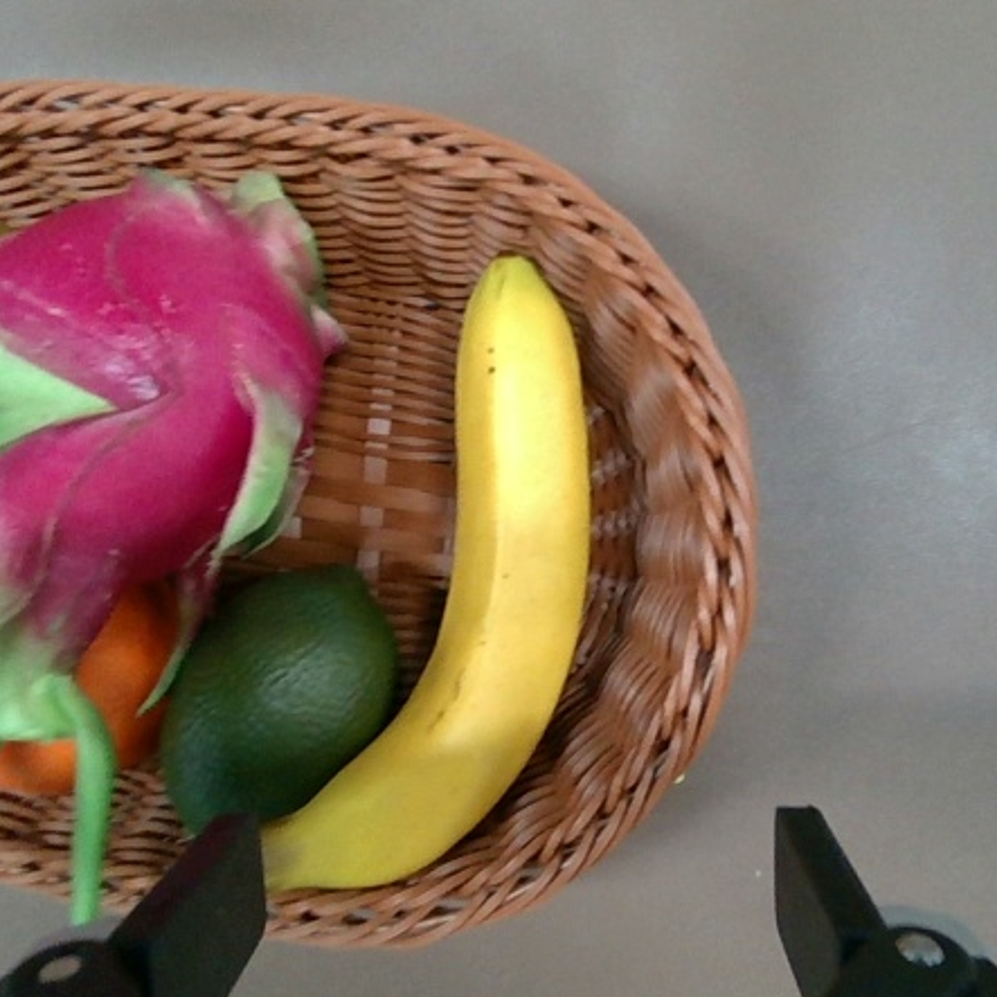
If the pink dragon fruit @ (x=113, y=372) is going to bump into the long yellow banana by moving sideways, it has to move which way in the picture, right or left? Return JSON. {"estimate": "right"}
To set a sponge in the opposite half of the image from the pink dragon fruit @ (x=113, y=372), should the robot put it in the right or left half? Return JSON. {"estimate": "right"}
